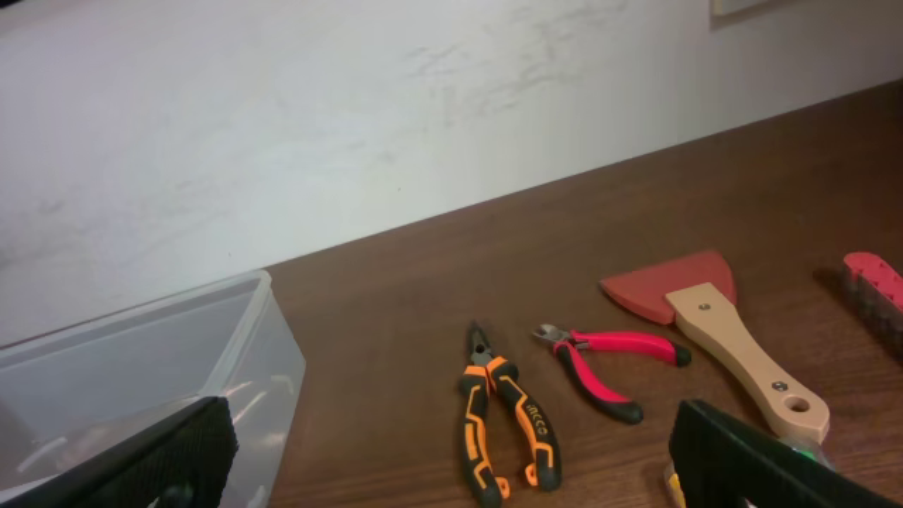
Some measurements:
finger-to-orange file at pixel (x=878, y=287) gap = 32.5 cm.
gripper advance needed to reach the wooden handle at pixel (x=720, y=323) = 17.9 cm.
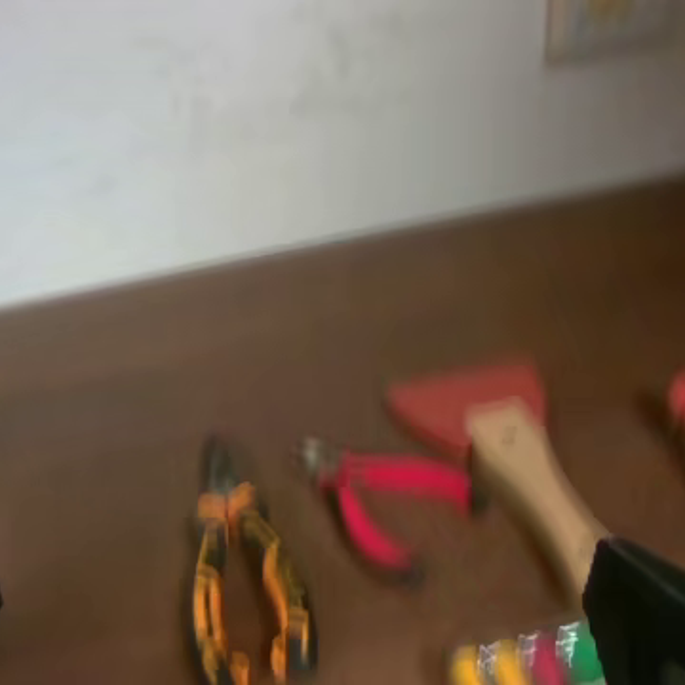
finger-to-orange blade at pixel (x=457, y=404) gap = 30.5 cm.
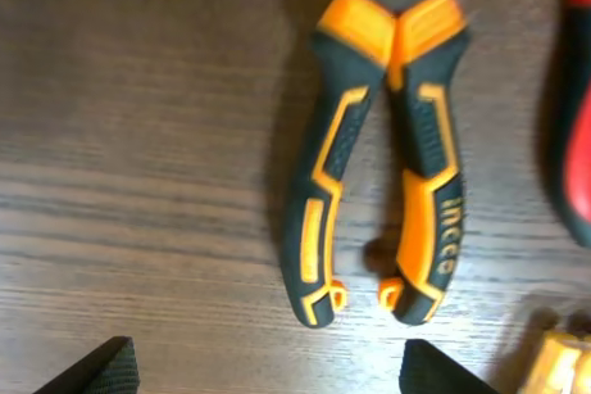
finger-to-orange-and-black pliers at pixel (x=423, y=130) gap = 7.6 cm.
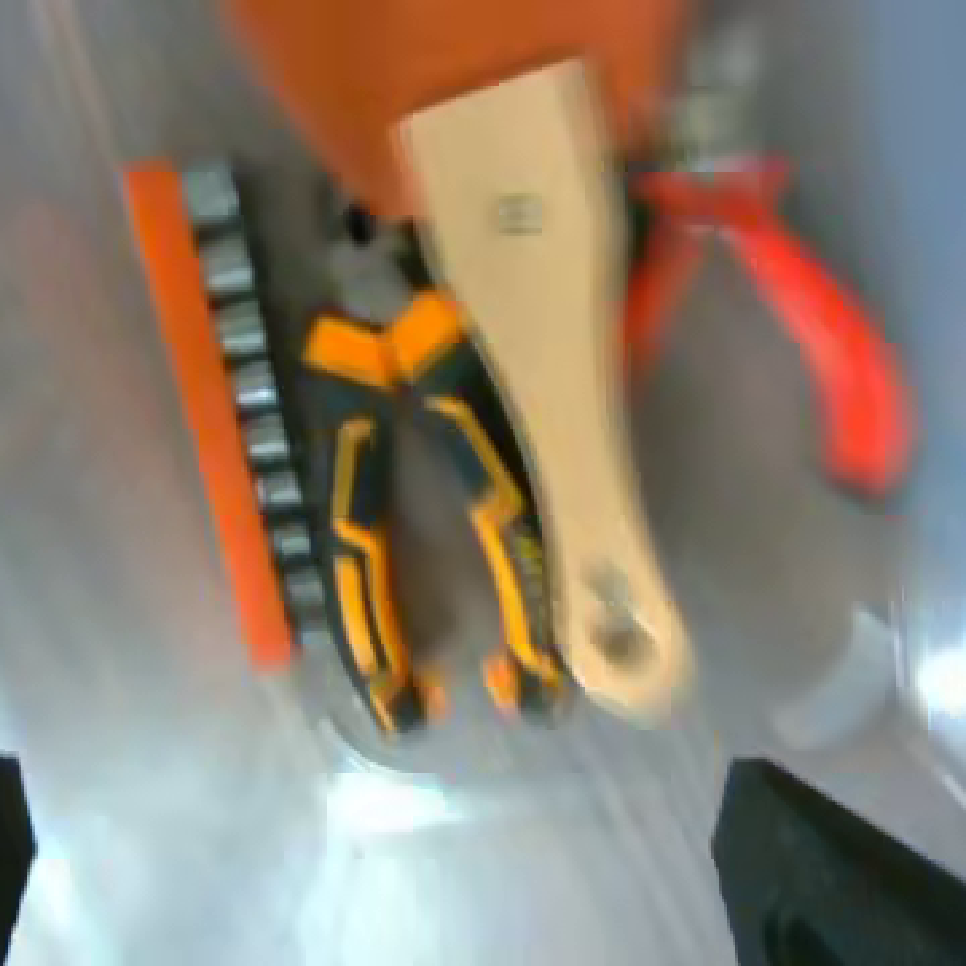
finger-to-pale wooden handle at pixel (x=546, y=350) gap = 11.4 cm.
